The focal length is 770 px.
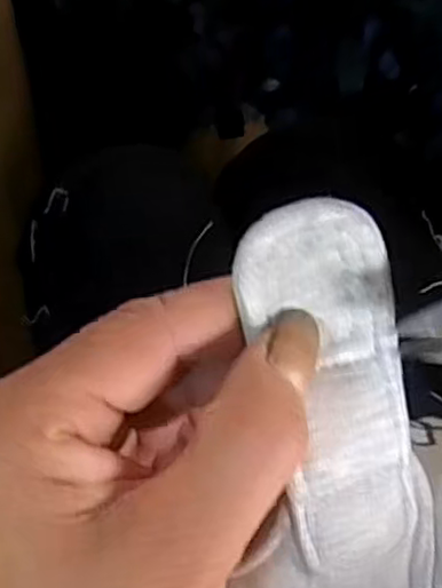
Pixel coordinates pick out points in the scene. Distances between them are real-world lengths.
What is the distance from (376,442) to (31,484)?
0.264 ft

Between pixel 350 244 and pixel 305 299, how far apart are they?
15 mm

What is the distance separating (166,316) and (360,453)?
0.057 m

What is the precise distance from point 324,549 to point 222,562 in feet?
0.153

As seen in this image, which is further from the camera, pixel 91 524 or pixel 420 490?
pixel 420 490

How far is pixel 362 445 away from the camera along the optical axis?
18.0 cm

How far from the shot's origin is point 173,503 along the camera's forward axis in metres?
0.149

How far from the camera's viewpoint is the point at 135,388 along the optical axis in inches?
6.39

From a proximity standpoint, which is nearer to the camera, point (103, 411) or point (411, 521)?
point (103, 411)

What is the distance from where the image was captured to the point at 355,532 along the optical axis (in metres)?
0.187

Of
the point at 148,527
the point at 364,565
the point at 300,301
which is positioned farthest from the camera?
the point at 364,565

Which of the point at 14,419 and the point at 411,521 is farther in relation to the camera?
the point at 411,521

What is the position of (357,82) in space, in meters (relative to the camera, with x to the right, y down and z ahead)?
(0.132, -0.203, 0.781)

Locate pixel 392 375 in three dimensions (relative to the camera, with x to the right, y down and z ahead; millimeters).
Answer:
(39, 19, 177)

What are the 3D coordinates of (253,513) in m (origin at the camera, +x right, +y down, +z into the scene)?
(0.007, 0.044, 0.150)

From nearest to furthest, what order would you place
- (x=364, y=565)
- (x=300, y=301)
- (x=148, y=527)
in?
(x=148, y=527) → (x=300, y=301) → (x=364, y=565)

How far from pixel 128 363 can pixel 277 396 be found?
0.106 feet

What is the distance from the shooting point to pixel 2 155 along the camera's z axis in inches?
25.29

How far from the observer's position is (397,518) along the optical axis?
19.3 centimetres

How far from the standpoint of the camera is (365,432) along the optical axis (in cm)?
17.9

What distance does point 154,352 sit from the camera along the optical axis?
0.164m

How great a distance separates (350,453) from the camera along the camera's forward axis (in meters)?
0.180

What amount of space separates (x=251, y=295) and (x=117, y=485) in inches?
1.95
